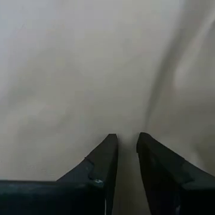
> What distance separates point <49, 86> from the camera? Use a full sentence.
From the lens, point <49, 86> is about 4.6 in away.
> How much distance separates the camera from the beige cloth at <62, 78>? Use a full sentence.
The distance between the camera and the beige cloth at <62, 78> comes out to 4.6 in.
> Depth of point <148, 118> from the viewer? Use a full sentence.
In this image, the depth of point <148, 118> is roughly 4.3 in.
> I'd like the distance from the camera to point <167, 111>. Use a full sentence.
The estimated depth of point <167, 111> from the camera is 4.2 in.
